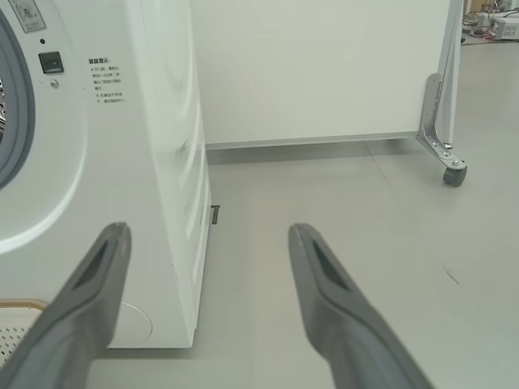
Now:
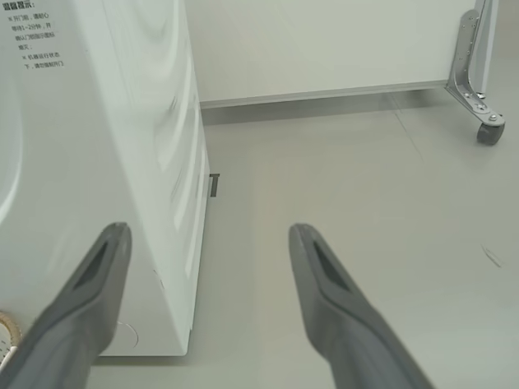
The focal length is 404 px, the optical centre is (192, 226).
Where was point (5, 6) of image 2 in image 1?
[90, 61]
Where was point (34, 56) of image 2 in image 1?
[104, 94]
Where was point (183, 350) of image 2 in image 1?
[189, 344]
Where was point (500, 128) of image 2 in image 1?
[462, 172]
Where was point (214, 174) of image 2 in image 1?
[215, 206]
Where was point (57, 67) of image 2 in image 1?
[120, 103]
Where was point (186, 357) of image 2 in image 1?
[191, 350]
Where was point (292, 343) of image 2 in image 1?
[283, 341]
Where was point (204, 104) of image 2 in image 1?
[209, 145]
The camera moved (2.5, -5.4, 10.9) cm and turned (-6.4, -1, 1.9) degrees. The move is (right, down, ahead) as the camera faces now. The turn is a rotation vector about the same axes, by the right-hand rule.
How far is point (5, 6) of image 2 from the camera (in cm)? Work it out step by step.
Match in image 1: (90, 61)
Lens distortion: small
With the camera's turn undone = (90, 61) rotated by (6.4, 1, -1.9) degrees = (86, 10)
Disparity in x = 86 − 5 = 81 px
Pixels from centre = 86 − 192 = -106 px
Depth = (focal length × move right − pixels from centre × move ahead) ÷ disparity = (404 × 2.5 − (-106) × 10.9) ÷ 81 = (1010 − (-1155.4)) ÷ 81 = 2165.4 ÷ 81 = 26.7 cm
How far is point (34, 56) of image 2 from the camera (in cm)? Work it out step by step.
Match in image 1: (104, 94)
Lens distortion: small
With the camera's turn undone = (104, 94) rotated by (6.4, 1, -1.9) degrees = (102, 46)
Disparity in x = 102 − 34 = 68 px
Pixels from centre = 102 − 192 = -90 px
Depth = (focal length × move right − pixels from centre × move ahead) ÷ disparity = (404 × 2.5 − (-90) × 10.9) ÷ 68 = (1010 − (-981)) ÷ 68 = 1991 ÷ 68 = 29.3 cm
